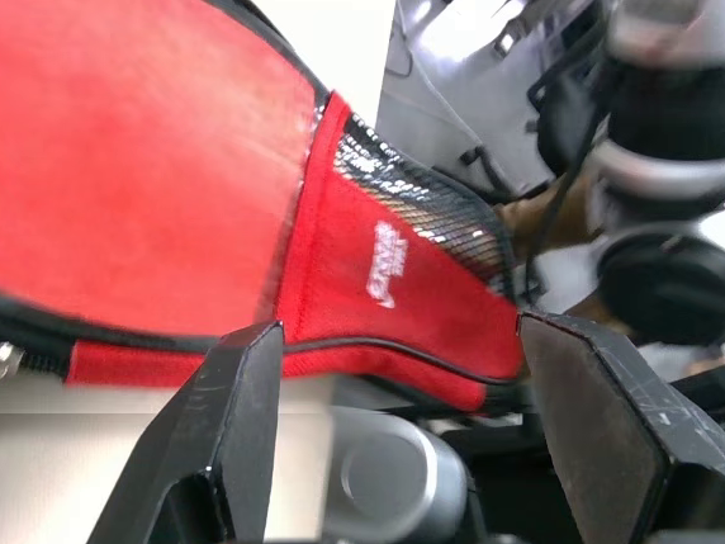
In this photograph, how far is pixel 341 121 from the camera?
0.748 ft

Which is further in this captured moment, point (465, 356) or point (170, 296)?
point (465, 356)

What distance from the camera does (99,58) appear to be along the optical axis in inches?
6.50

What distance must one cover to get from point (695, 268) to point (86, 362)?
0.223 meters

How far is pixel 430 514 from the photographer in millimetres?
361

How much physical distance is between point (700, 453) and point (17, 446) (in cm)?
15.9

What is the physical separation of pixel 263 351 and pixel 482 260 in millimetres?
175

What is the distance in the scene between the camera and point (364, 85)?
0.298 metres

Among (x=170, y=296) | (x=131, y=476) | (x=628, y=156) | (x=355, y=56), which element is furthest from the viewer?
(x=355, y=56)

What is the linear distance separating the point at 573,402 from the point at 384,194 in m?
0.156

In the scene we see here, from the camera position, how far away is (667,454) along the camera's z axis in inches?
2.37

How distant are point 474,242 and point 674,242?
0.085 metres

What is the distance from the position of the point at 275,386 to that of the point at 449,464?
329 millimetres

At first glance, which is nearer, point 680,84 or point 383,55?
point 680,84

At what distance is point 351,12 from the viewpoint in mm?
321

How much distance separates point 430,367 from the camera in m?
0.210

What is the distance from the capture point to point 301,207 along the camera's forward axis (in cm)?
19.7

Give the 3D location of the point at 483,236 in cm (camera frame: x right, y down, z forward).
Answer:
(6.0, -1.8, 25.1)

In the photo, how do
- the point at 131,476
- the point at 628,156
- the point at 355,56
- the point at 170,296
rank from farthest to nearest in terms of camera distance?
the point at 355,56 → the point at 628,156 → the point at 170,296 → the point at 131,476

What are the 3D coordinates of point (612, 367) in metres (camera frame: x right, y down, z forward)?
(0.037, 0.014, 0.074)

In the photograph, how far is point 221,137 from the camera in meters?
0.189

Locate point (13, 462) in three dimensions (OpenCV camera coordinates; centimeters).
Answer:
(-9.7, 5.3, 13.5)
